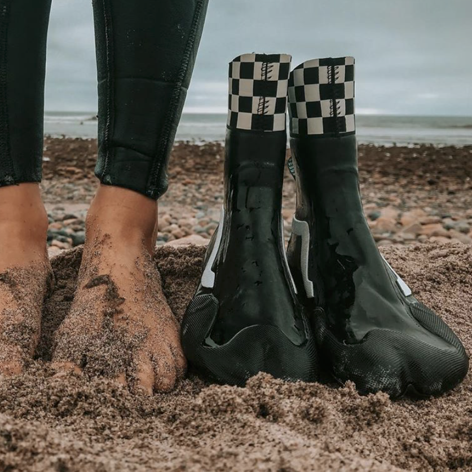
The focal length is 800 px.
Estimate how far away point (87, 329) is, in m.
0.572
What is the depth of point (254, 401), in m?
0.484
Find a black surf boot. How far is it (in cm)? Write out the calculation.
Location: (352, 256)
Edge pixels: (295, 70), (400, 394)
Size in pixels = sqrt((400 - 295)^2 + (394 - 70)^2) = 341 px
Real size: about 25.3 cm
Distance = focal length * real size / size in pixels = 800 * 25.3 / 341 = 59.4 cm
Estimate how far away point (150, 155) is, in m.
0.643
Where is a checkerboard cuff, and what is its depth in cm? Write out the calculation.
Location: (323, 97)
Edge pixels: (313, 135), (332, 57)
Size in pixels = sqrt((332 - 313)^2 + (135 - 57)^2) = 80 px
Real size: about 6.2 cm
Distance = focal length * real size / size in pixels = 800 * 6.2 / 80 = 62.0 cm
